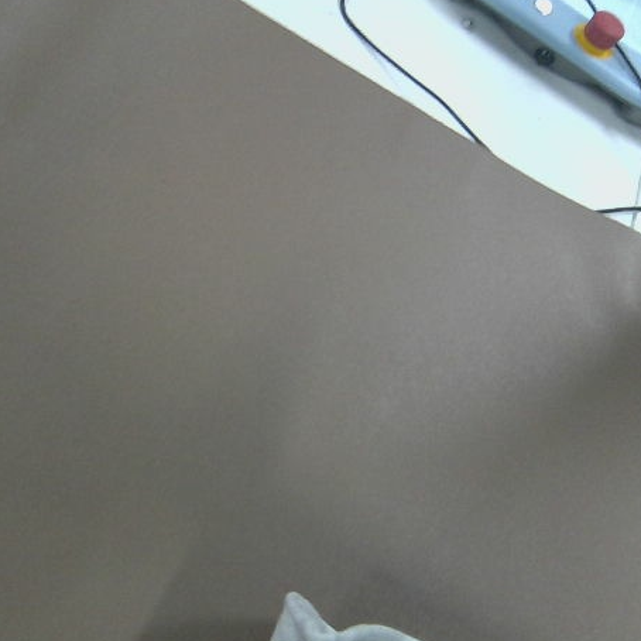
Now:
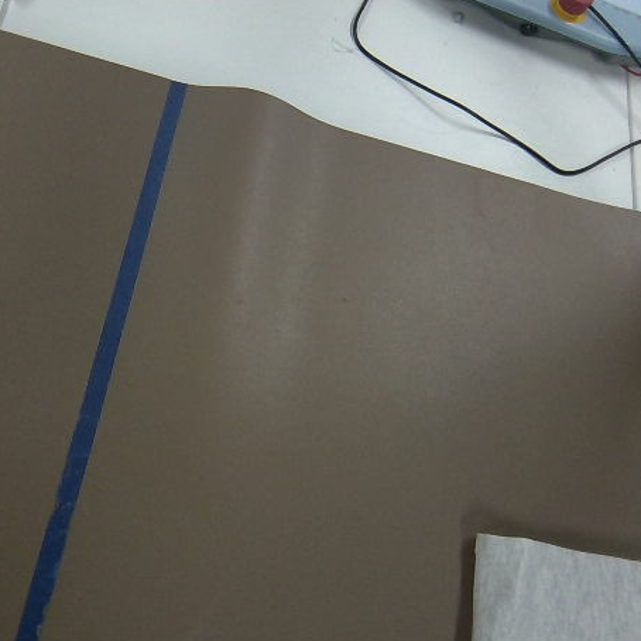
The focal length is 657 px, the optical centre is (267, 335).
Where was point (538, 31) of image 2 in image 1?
[554, 62]
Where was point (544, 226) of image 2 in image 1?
[478, 194]
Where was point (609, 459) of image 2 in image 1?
[480, 508]
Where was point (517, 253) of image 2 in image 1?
[430, 210]
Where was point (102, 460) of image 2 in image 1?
out of view
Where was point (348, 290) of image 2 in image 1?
[173, 170]
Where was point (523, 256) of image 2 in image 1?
[437, 216]
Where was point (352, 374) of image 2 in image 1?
[130, 269]
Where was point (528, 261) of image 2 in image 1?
[443, 225]
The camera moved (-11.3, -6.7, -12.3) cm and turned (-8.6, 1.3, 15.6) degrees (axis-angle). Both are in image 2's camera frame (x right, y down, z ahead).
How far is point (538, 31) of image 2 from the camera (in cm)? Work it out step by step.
Match in image 1: (554, 62)
Lens distortion: small
Without the rotation = (554, 62) rotated by (8.6, -1.3, -15.6) degrees = (457, -131)
Disparity in y = -131 - 31 = -162 px
Pixels from centre = -131 - 335 = -466 px
Depth = (focal length * move down - pixels from centre * move ahead) / disparity = (657 * (-6.7) - (-466) * (-12.3)) / (-162) = (-4401.9 - 5731.8) / (-162) = -10133.7 / (-162) = 62.6 cm
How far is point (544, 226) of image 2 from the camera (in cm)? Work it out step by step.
Match in image 1: (478, 194)
Lens distortion: small
Without the rotation = (478, 194) rotated by (8.6, -1.3, -15.6) degrees = (411, 36)
Disparity in y = 36 - 226 = -190 px
Pixels from centre = 36 - 335 = -299 px
Depth = (focal length * move down - pixels from centre * move ahead) / disparity = (657 * (-6.7) - (-299) * (-12.3)) / (-190) = (-4401.9 - 3677.7) / (-190) = -8079.6 / (-190) = 42.5 cm
